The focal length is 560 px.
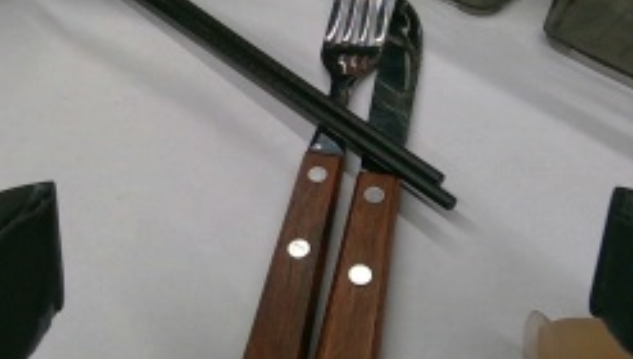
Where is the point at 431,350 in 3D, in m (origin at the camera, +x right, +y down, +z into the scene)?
(0.028, 0.043, 0.144)

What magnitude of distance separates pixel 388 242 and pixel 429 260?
0.049 feet

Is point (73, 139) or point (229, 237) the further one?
point (73, 139)

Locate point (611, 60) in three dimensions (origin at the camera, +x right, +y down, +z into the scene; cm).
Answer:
(10.2, -4.2, 20.1)

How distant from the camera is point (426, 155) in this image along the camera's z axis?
18.5cm

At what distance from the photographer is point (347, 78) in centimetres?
20.6

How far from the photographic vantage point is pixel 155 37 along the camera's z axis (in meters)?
0.234

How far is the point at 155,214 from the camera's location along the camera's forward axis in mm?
174

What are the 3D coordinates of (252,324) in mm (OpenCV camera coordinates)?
(-17, 39, 150)

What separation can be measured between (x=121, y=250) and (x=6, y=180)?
0.056 m

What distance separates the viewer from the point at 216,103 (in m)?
0.205

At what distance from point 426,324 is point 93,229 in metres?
0.103

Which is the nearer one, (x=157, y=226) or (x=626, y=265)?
(x=626, y=265)

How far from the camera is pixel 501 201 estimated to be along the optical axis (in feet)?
0.565

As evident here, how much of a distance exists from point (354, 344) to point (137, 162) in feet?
0.326

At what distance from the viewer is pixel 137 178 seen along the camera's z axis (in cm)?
18.4

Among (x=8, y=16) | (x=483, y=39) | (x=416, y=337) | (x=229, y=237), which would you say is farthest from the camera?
(x=8, y=16)

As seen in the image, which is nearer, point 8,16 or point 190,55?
point 190,55

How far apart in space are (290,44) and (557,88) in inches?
3.94

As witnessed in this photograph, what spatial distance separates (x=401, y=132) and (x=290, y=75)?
0.046 meters

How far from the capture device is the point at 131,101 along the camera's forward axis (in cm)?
20.8

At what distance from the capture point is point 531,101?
0.198 metres

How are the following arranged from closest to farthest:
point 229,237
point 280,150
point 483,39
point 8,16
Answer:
1. point 229,237
2. point 280,150
3. point 483,39
4. point 8,16
